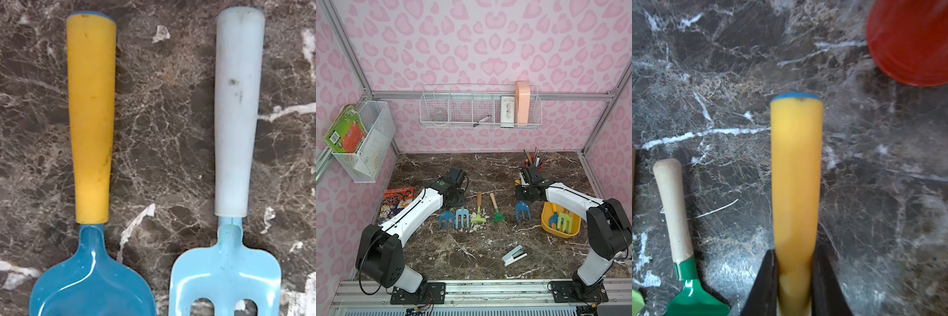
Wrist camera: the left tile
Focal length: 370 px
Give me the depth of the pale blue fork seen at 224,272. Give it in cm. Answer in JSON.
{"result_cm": 19.9}
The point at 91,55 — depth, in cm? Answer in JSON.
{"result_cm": 19.8}
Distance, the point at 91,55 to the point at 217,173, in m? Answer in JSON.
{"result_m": 0.085}
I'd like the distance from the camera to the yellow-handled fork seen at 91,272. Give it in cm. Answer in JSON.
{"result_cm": 20.4}
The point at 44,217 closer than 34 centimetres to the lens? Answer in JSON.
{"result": true}
